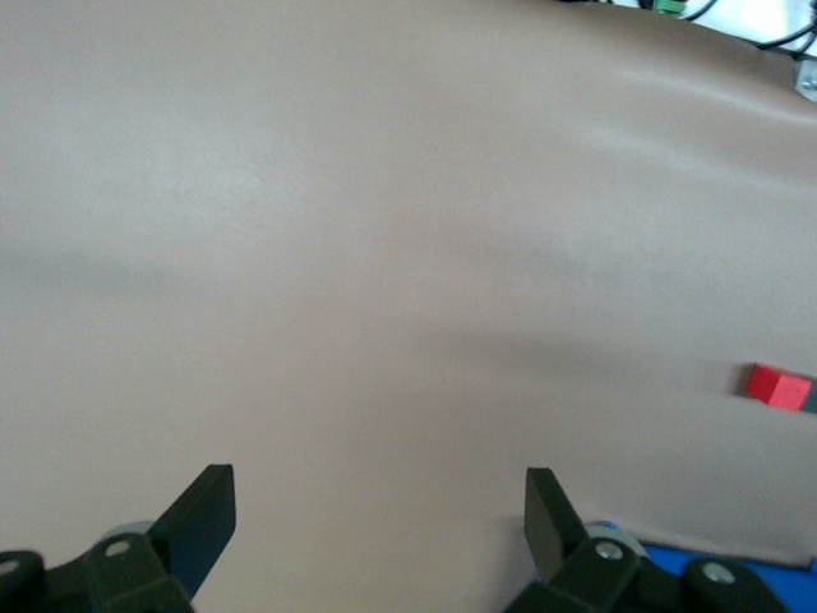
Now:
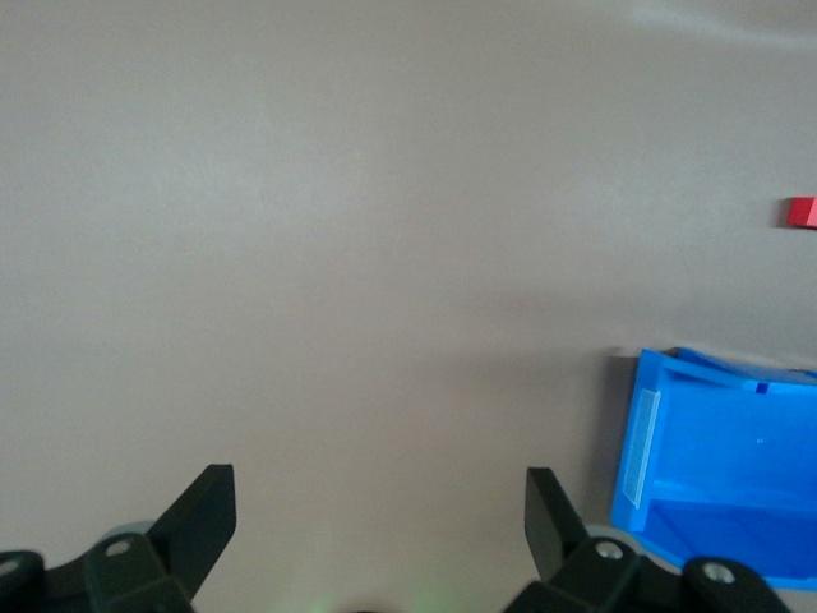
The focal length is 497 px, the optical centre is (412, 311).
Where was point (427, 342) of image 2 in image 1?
[289, 490]
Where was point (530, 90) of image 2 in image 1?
[448, 199]
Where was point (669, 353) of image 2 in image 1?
hidden
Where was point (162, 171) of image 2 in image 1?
out of view
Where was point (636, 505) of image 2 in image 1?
out of view
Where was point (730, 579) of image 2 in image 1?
on the gripper
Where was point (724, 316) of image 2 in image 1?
[654, 492]
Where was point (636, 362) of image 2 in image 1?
hidden
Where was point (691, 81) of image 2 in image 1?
[651, 213]
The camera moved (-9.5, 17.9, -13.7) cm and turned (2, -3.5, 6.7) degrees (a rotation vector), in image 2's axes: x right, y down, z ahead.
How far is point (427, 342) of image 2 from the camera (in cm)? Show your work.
Same point in image 1: (289, 490)
Lens distortion: small
With the camera's turn undone = (289, 490) rotated by (-2, 3.5, -6.7) degrees = (342, 519)
Disparity in y = 519 - 342 = 177 px
Pixels from centre = 519 - 311 = 208 px
Depth = (focal length * move down - pixels from centre * move ahead) / disparity = (497 * 17.9 - 208 * (-13.7)) / 177 = (8896.3 - (-2849.6)) / 177 = 11745.9 / 177 = 66.4 cm
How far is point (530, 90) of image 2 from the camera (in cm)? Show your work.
Same point in image 1: (448, 199)
Lens distortion: small
With the camera's turn undone = (448, 199) rotated by (-2, 3.5, -6.7) degrees = (466, 211)
Disparity in y = 211 - 90 = 121 px
Pixels from centre = 211 - 311 = -100 px
Depth = (focal length * move down - pixels from centre * move ahead) / disparity = (497 * 17.9 - (-100) * (-13.7)) / 121 = (8896.3 - 1370) / 121 = 7526.3 / 121 = 62.2 cm
